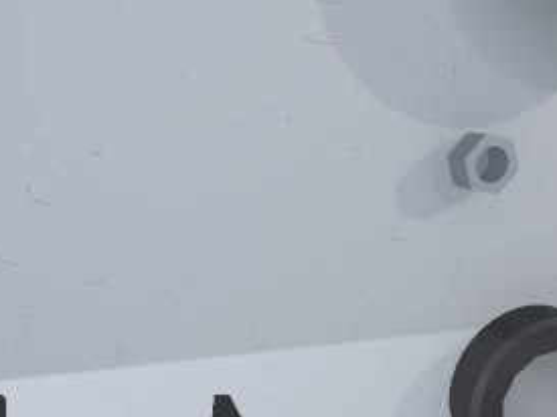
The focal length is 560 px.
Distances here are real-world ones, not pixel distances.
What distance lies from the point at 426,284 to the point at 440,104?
0.087 m

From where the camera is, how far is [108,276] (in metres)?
0.234

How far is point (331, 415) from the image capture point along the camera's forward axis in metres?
0.282

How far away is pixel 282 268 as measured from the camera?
0.259 metres

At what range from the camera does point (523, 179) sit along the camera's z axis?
29.0 centimetres

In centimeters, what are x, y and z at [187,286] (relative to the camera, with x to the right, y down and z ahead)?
(-4.1, 3.5, 24.6)

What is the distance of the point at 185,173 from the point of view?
0.236 m

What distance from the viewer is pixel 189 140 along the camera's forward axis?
0.234 m

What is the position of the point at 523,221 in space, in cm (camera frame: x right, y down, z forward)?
(12.2, 0.7, 29.5)

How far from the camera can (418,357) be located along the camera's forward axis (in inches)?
11.49

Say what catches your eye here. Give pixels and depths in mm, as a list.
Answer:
- nut (495,167): 277 mm

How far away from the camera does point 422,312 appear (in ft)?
0.942
